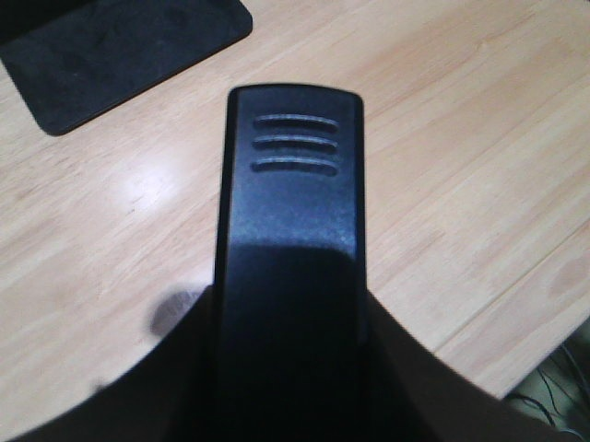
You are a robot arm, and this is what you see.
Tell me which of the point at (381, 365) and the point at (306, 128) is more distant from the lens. The point at (306, 128).
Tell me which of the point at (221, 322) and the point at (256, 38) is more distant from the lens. The point at (256, 38).
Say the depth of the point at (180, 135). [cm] About 31 cm.
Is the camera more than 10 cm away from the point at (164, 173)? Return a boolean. True
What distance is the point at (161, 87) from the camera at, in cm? About 33 cm.
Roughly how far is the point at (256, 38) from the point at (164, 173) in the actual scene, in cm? About 13 cm.
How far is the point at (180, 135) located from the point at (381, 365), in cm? About 26 cm.
